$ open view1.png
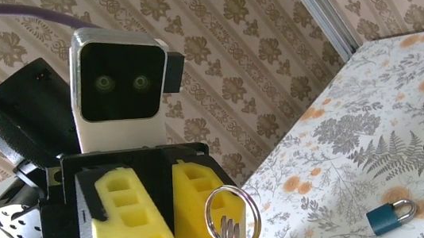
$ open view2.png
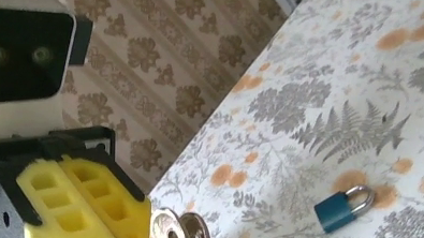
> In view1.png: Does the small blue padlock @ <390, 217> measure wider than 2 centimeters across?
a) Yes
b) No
a)
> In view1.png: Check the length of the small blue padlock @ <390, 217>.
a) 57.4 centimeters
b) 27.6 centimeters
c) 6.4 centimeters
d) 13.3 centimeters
c)
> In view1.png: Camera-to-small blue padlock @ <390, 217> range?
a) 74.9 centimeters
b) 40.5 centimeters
b)
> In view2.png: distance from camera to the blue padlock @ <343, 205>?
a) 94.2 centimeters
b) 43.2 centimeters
b)
